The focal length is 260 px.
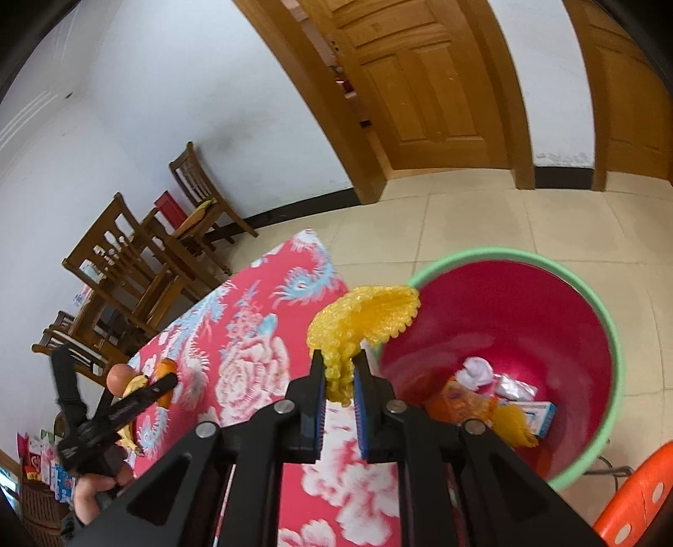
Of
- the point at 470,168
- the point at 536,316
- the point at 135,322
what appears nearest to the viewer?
the point at 536,316

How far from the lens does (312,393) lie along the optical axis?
0.09m

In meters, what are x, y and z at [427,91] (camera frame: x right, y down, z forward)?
(0.468, -1.050, 0.983)

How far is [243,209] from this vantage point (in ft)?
6.12

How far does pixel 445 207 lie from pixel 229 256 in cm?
163.3

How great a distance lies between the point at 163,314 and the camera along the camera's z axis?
1059 millimetres

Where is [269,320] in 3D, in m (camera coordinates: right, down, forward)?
(-0.083, 0.034, 0.309)

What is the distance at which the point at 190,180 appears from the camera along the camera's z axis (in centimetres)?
160.7

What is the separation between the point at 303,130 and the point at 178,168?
112.0 centimetres

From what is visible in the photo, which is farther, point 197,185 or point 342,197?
point 197,185

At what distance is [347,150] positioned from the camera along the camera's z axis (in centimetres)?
119.0

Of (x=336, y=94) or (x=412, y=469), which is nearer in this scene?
(x=412, y=469)

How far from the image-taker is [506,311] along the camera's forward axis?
273 millimetres

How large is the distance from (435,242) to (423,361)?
81.2cm

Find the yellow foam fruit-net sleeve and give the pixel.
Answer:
(361, 316)

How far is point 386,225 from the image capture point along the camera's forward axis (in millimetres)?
1249

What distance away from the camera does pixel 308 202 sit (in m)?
1.61

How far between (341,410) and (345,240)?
1.20 m
